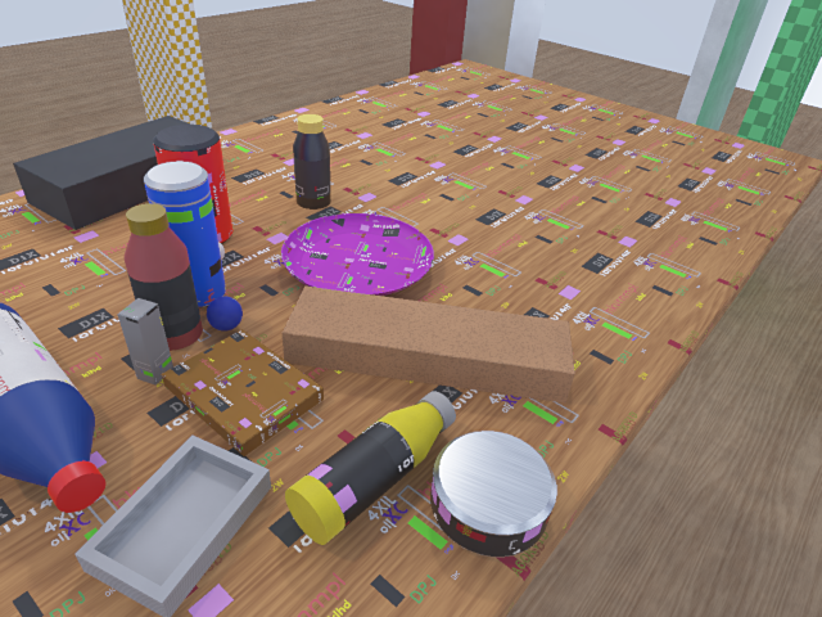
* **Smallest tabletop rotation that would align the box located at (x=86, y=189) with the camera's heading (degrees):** 32°
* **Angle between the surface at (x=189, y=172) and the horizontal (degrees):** 1°
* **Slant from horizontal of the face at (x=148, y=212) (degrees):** 0°
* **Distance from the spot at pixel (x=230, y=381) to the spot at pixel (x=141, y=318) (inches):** 3in
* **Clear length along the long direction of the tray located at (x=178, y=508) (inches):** 4in
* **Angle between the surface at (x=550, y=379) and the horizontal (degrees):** 90°
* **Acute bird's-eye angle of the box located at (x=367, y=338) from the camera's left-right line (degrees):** 8°
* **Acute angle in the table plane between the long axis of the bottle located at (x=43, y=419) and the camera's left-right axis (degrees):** 45°
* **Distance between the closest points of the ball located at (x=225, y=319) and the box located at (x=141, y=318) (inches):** 2in
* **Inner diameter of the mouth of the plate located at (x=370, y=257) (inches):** 6in
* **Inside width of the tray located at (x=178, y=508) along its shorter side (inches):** 2in
